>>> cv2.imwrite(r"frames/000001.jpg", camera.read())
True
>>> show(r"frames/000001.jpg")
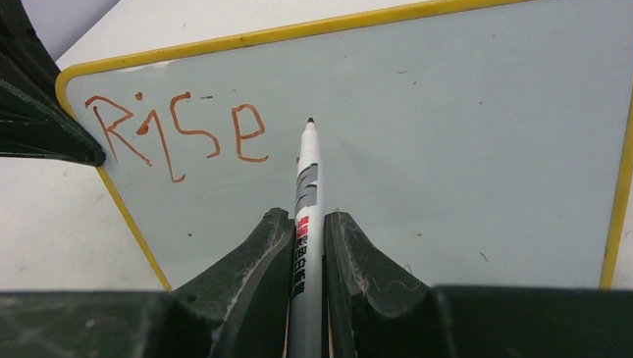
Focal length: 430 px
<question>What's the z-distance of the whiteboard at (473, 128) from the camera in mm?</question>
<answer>207</answer>
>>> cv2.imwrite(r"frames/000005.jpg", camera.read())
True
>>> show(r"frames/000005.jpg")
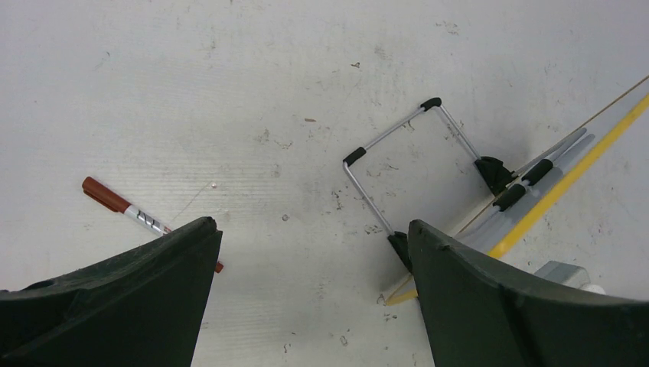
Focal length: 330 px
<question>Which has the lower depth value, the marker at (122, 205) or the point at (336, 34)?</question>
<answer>marker at (122, 205)</answer>
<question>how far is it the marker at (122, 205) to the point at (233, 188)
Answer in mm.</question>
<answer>98</answer>
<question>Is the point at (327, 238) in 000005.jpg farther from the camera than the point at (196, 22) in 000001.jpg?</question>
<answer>no</answer>
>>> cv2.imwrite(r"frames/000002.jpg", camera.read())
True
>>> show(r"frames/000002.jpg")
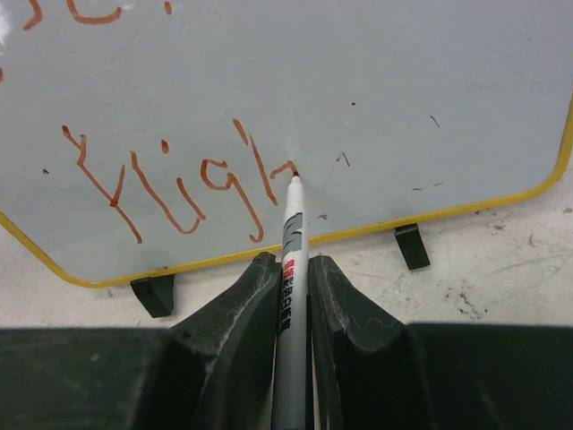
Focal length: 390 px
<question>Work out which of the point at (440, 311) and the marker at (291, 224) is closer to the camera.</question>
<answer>marker at (291, 224)</answer>
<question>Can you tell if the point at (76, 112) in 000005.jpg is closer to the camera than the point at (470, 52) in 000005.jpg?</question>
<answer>yes</answer>
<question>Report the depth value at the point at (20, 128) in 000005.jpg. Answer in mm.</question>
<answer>280</answer>
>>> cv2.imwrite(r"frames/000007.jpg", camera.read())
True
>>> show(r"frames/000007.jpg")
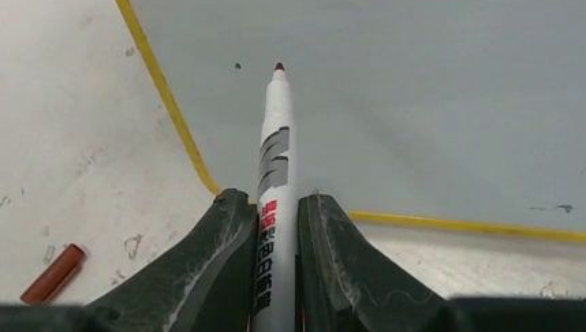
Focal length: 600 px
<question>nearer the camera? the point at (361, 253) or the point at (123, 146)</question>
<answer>point at (361, 253)</answer>
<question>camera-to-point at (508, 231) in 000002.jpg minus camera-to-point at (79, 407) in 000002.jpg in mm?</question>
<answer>194</answer>
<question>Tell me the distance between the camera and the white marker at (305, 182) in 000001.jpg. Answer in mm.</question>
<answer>157</answer>
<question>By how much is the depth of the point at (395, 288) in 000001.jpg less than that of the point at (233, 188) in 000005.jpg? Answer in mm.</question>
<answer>253</answer>
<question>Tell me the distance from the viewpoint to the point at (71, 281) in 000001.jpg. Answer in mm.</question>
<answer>425</answer>
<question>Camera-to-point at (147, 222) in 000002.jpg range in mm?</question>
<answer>220</answer>
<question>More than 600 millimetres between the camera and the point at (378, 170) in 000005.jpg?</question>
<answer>no</answer>
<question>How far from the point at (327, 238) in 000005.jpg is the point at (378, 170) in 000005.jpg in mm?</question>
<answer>100</answer>
